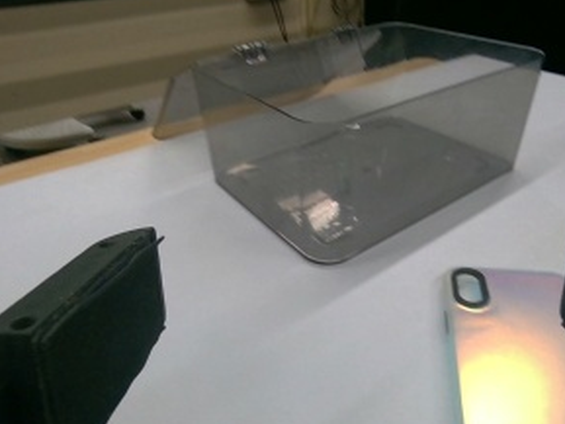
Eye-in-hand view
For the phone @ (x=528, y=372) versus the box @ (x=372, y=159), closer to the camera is the phone.
